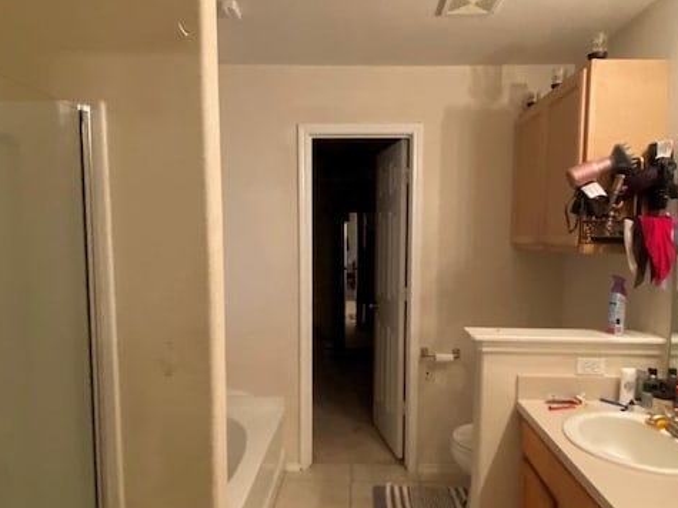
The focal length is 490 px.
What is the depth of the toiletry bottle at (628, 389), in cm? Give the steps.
Opposite edges: (628, 367), (626, 406)
Physical size ≈ 15.0 cm
Size in pixels = √((628 - 626)² + (406 - 367)²) = 39 px
Distance from the camera = focal length × physical size / size in pixels = 490 × 15.0 / 39 = 188.5 cm
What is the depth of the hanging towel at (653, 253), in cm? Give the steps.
Opposite edges: (654, 215), (658, 284)
Physical size ≈ 24.9 cm
Size in pixels = √((658 - 654)² + (284 - 215)²) = 69 px
Distance from the camera = focal length × physical size / size in pixels = 490 × 24.9 / 69 = 176.8 cm
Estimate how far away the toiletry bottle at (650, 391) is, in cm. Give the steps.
Opposite edges: (651, 367), (647, 410)
Physical size ≈ 16.2 cm
Size in pixels = √((651 - 647)² + (410 - 367)²) = 43 px
Distance from the camera = focal length × physical size / size in pixels = 490 × 16.2 / 43 = 184.6 cm
